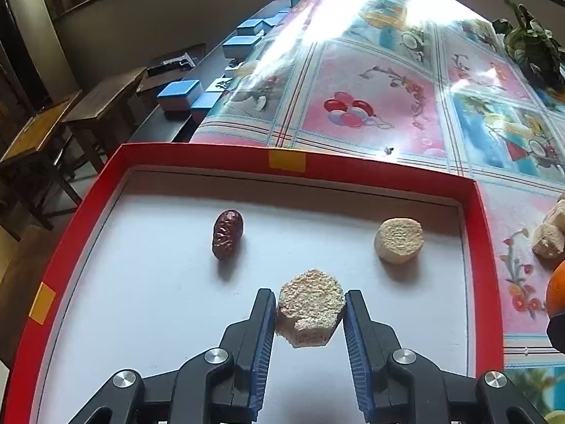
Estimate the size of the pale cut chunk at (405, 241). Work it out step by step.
Physical size ≈ 2.9 cm
Endpoints: (374, 241), (423, 241)
Apparent size = 423 − 374 = 49 px
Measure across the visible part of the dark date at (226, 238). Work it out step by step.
Physical size ≈ 2.9 cm
Endpoints: (224, 259), (231, 209)
Apparent size = √((231 − 224)² + (259 − 209)²) = 50 px
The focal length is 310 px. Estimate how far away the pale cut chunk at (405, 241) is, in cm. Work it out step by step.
Distance from the camera = focal length × physical size ÷ apparent size = 310 × 2.9 ÷ 49 = 18.3 cm
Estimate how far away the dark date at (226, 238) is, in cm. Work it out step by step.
Distance from the camera = focal length × physical size ÷ apparent size = 310 × 2.9 ÷ 50 = 18.0 cm
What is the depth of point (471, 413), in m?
0.062
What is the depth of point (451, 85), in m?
0.301
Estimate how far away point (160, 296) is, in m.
0.163
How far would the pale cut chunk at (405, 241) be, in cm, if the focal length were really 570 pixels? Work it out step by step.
Distance from the camera = focal length × physical size ÷ apparent size = 570 × 2.9 ÷ 49 = 33.7 cm
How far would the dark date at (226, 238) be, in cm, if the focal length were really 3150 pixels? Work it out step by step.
Distance from the camera = focal length × physical size ÷ apparent size = 3150 × 2.9 ÷ 50 = 182.7 cm
